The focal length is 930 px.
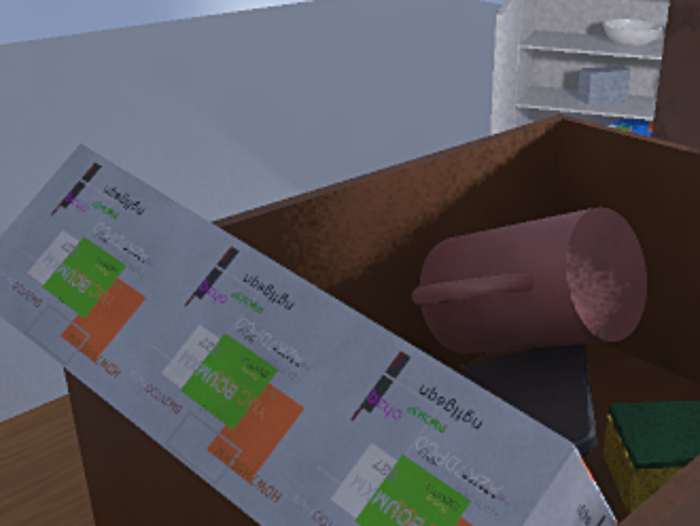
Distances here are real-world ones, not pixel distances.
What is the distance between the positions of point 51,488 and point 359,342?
0.381 m

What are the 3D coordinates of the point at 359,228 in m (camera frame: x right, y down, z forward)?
(0.006, -0.021, 0.571)

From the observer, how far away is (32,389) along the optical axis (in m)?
1.976

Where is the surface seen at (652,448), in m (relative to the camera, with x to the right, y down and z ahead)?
(0.174, 0.107, 0.519)

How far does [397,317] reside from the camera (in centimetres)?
62.0

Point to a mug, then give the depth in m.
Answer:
[546,285], 0.491 m

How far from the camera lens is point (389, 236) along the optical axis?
0.591m

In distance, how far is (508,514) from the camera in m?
0.222

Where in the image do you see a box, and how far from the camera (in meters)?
(302, 412), 0.258 meters

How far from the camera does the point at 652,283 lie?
662 millimetres

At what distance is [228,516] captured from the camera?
1.283ft

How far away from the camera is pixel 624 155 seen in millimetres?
650

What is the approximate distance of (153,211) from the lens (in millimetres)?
315

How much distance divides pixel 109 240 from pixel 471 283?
0.226 m
